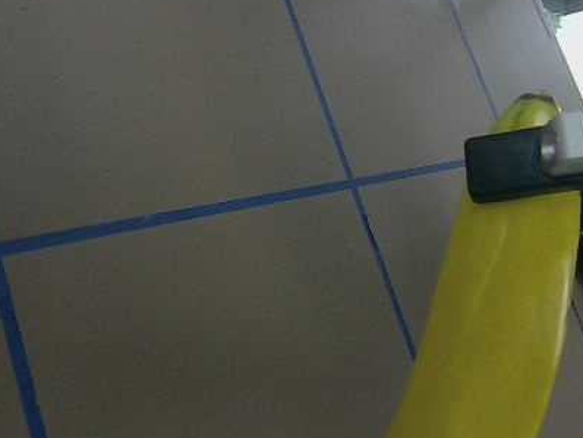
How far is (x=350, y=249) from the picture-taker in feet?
2.299

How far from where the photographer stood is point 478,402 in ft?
0.736

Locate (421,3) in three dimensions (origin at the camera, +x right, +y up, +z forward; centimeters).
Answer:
(19.1, 31.8, 98.3)

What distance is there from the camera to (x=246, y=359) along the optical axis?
0.569 m

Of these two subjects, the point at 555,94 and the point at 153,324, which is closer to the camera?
the point at 153,324

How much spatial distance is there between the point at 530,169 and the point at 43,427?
35.5 centimetres

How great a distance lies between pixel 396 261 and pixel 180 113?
11.54 inches

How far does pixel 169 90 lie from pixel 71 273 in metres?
0.196

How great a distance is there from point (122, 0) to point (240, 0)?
0.152 meters

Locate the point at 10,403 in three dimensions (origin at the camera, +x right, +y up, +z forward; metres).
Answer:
(-0.175, -0.114, 0.434)

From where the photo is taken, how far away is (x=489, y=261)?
0.759ft

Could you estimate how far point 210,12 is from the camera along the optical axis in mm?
669

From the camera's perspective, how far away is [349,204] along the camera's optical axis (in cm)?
72.2

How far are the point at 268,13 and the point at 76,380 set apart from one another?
0.440 metres

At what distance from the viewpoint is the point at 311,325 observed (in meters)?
0.631

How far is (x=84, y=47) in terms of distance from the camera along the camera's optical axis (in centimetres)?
55.3

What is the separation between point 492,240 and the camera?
0.762 feet

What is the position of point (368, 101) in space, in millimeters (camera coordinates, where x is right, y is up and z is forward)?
(92, 141, 809)

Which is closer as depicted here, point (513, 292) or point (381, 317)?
point (513, 292)

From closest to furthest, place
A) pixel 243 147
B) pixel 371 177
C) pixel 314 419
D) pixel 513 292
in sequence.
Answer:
1. pixel 513 292
2. pixel 314 419
3. pixel 243 147
4. pixel 371 177

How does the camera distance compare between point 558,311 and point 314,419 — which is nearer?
point 558,311

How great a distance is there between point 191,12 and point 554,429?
66.0 cm

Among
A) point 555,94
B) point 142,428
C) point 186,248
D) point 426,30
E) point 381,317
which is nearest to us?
point 142,428
